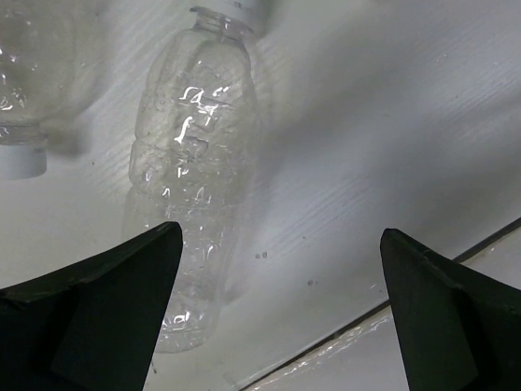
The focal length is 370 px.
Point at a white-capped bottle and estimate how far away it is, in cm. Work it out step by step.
Location: (197, 134)
Endpoints: (133, 149), (253, 169)
Apparent size = √((253 − 133)² + (169 − 149)²) = 122 px
Real size ≈ 7.8 cm
Distance from the camera = focal length × real size ÷ apparent size = 370 × 7.8 ÷ 122 = 23.7 cm
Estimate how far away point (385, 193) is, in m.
0.240
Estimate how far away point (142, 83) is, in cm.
22.1
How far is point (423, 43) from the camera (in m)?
0.213
